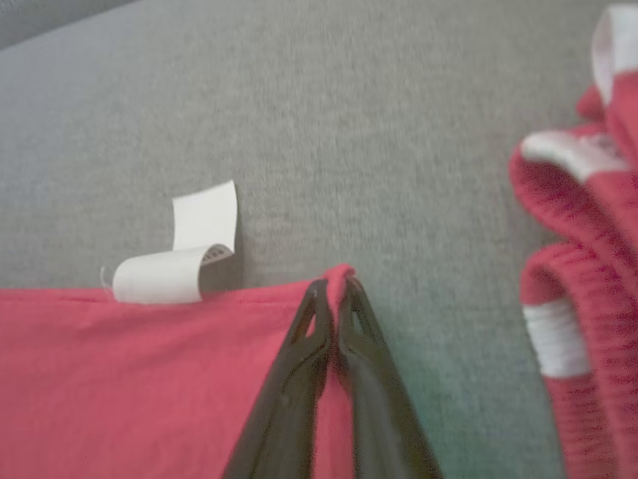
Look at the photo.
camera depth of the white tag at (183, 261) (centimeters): 11.3
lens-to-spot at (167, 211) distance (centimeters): 14.0
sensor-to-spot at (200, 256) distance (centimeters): 11.2
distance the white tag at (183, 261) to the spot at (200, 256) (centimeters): 0.6
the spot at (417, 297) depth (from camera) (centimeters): 10.5
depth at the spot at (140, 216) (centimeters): 14.3
